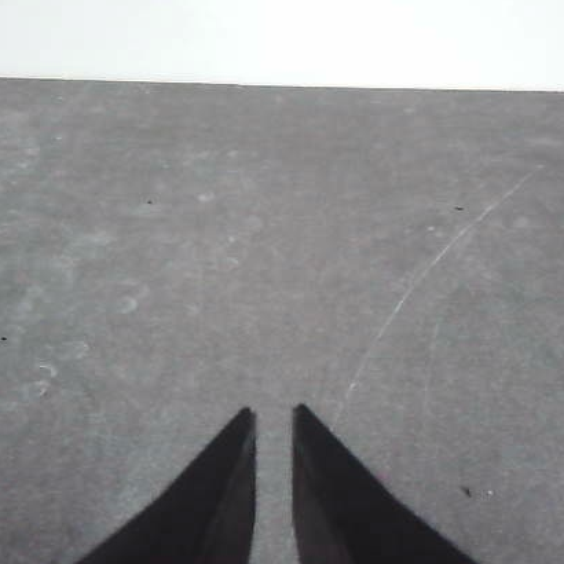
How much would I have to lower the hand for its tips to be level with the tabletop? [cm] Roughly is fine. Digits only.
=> 11
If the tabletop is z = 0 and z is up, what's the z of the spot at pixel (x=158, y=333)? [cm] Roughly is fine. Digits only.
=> 0
